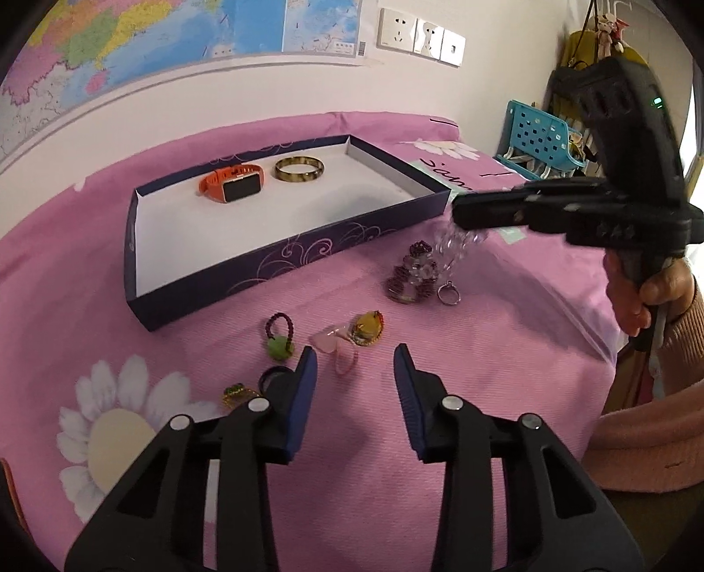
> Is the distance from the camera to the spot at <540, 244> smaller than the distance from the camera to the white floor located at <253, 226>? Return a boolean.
false
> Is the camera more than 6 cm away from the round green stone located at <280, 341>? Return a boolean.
true
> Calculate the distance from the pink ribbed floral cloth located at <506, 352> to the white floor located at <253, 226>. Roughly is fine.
around 23 cm
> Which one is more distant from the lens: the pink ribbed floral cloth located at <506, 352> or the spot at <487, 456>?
the pink ribbed floral cloth located at <506, 352>
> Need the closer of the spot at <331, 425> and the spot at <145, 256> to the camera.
the spot at <331, 425>
